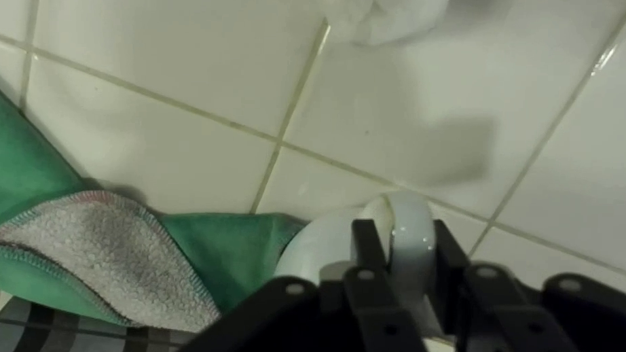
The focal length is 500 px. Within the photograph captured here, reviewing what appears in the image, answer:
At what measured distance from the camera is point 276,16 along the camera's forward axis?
205 millimetres

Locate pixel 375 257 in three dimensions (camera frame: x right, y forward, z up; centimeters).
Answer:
(1.7, 13.9, -2.3)

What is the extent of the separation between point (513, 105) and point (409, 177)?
0.180 feet

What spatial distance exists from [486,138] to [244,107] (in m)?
0.110

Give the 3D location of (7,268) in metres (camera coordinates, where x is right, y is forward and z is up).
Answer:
(-0.136, 0.221, -0.041)

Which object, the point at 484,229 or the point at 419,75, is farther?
the point at 484,229

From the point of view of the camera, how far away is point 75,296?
0.744 feet

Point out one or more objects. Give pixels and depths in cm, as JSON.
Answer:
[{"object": "green towel", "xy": [98, 251], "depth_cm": 22.3}]

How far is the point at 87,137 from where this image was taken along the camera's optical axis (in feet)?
0.752

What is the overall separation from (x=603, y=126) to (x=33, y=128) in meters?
0.256

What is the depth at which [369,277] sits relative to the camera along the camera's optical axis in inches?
4.93

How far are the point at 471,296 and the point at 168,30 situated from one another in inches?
6.27

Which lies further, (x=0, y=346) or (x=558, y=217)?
(x=558, y=217)

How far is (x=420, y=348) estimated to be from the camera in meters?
0.092

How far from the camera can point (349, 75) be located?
21.5cm

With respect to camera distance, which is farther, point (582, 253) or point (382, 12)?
point (582, 253)

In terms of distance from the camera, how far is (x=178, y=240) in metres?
0.237

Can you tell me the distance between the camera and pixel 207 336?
0.334 ft
